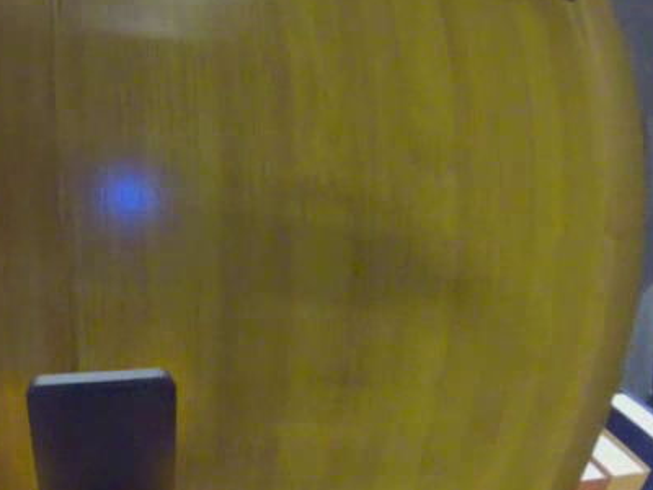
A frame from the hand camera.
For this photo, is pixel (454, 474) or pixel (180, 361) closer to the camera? pixel (180, 361)
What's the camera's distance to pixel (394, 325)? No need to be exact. 22 cm
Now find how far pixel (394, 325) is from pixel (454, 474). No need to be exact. 10 cm
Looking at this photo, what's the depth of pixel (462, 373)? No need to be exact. 23 cm
